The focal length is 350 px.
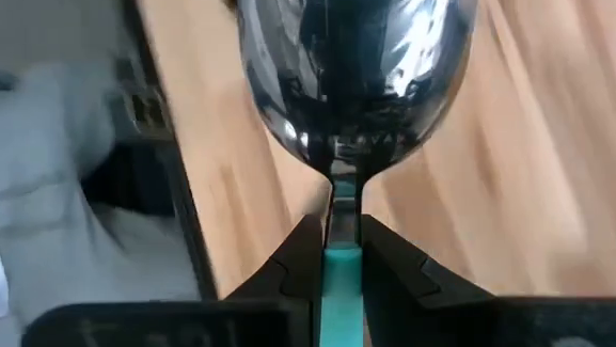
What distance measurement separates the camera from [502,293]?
26.9 centimetres

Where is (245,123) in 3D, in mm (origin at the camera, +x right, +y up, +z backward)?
(-61, 49, -337)

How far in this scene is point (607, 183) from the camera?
0.250 m

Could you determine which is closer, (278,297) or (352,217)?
(278,297)

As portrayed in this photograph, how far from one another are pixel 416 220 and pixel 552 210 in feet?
0.328

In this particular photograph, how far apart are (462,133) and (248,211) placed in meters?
0.204

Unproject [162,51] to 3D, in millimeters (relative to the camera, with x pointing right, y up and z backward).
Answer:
(-155, 130, -367)

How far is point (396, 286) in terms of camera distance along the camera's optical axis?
0.217ft

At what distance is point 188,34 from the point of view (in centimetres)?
35.7

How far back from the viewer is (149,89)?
351 millimetres

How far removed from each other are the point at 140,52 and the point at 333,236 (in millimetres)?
375

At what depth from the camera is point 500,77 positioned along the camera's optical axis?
272 millimetres

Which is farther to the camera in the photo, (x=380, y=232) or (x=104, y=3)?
(x=104, y=3)

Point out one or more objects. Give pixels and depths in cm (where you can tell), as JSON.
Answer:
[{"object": "teal-handled silver spoon", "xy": [351, 49]}, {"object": "teal handle", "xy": [337, 269], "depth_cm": 8.3}]

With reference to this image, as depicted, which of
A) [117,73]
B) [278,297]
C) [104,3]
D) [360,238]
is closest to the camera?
[278,297]

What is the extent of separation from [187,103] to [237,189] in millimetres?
106

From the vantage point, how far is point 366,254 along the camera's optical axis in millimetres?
83

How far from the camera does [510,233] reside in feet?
0.881
